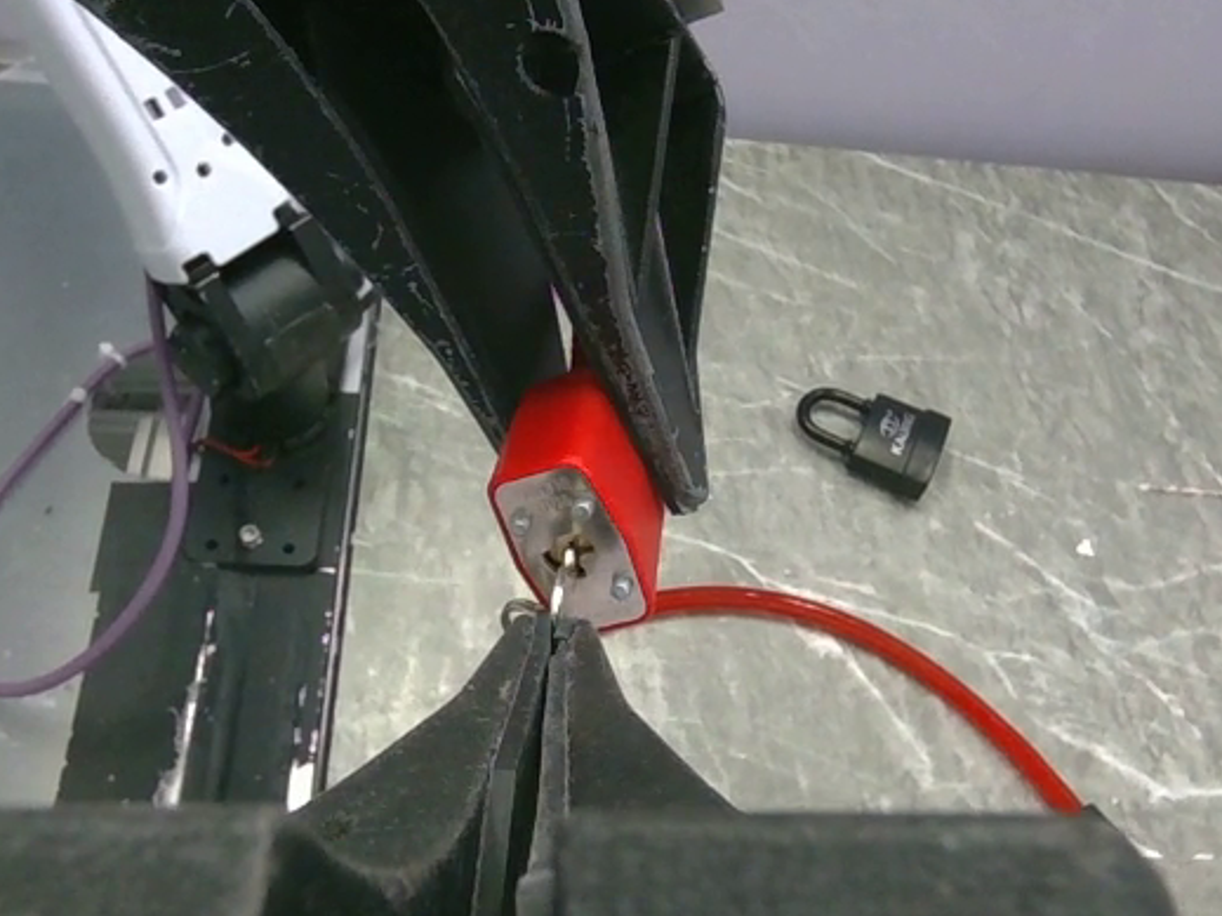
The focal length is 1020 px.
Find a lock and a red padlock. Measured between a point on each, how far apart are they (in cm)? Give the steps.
Lock: pixel (893, 448), depth ~ 60.4 cm
Red padlock: pixel (575, 502), depth ~ 15.4 cm
Difference in the image plane ~ 18.5 cm
Depth difference = 60.4 - 15.4 = 45.0 cm
Distance = sqrt(difference in the image plane**2 + depth difference**2) = sqrt(18.5**2 + 45.0**2) = 48.7 cm
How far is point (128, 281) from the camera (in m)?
0.621
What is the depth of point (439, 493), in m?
0.583
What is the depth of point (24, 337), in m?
0.594
